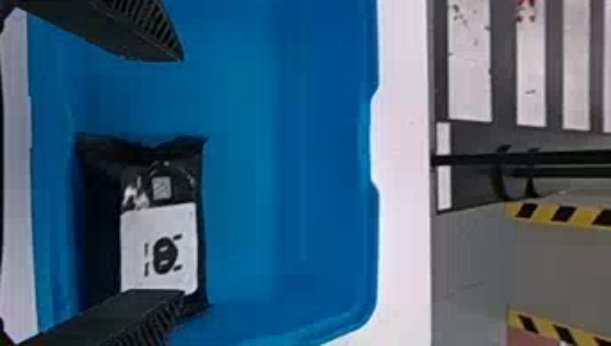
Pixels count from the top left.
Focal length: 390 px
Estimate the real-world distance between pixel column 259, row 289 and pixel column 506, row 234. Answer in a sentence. That's roughly 2202mm.
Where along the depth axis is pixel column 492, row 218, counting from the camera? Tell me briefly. Estimated at 2071mm.
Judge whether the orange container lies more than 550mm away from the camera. The camera can't see the orange container from here.
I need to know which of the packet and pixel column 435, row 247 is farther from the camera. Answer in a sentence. Pixel column 435, row 247 is further.
